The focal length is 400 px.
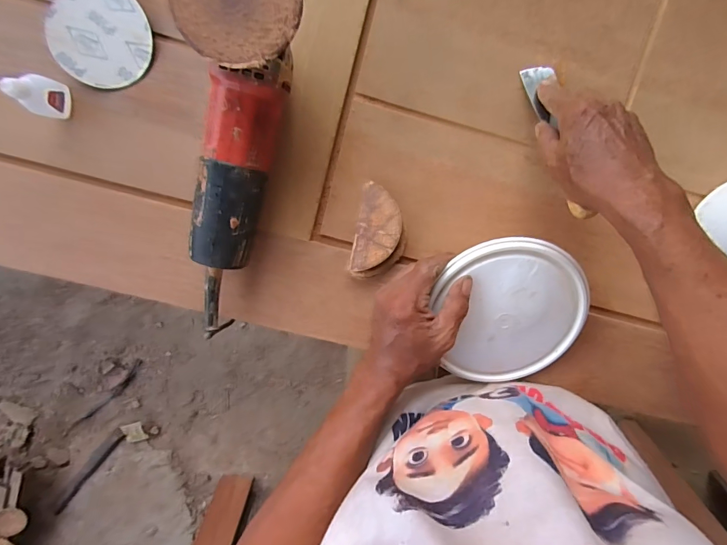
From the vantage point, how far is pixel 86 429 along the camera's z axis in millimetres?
1378

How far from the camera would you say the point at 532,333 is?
42.9 centimetres

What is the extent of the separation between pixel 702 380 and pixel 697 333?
0.035 meters

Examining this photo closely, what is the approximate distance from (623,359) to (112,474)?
1.516 m

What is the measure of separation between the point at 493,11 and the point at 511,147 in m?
0.137

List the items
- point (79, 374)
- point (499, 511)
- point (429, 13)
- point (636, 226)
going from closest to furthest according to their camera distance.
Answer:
point (499, 511) < point (636, 226) < point (429, 13) < point (79, 374)

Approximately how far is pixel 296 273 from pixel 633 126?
0.349 m

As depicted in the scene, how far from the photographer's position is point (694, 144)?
42.3cm

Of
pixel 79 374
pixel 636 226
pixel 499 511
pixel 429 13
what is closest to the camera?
pixel 499 511

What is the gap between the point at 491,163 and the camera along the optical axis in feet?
1.403

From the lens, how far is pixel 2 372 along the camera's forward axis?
135.5 cm

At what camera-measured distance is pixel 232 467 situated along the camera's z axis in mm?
1387

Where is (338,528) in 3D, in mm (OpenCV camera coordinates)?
(-19, 204, 335)

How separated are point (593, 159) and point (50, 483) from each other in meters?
1.771

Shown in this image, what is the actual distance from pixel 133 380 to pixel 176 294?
3.470 ft

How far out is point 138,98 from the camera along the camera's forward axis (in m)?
0.414

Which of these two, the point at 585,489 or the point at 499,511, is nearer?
the point at 499,511

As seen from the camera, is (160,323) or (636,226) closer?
(636,226)

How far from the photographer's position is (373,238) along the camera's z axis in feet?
1.378

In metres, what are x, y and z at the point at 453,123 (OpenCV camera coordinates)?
(0.098, -0.161, 0.417)

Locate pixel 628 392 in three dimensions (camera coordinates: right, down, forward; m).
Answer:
(0.322, 0.144, 0.477)

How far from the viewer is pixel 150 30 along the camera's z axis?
39.4cm

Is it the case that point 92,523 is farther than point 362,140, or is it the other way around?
point 92,523
